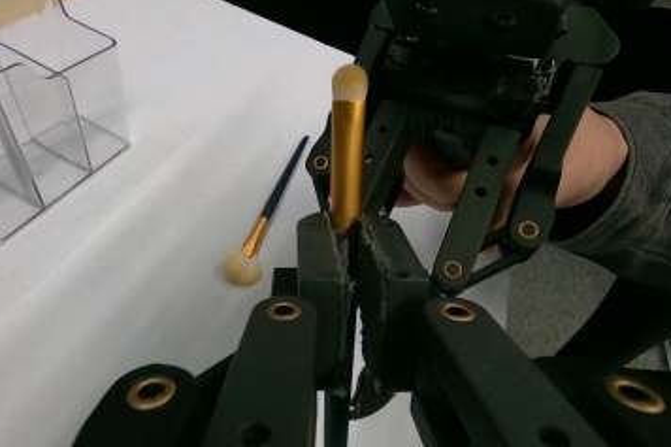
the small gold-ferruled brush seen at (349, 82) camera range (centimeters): 9
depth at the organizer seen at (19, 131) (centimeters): 23
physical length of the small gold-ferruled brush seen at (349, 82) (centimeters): 4
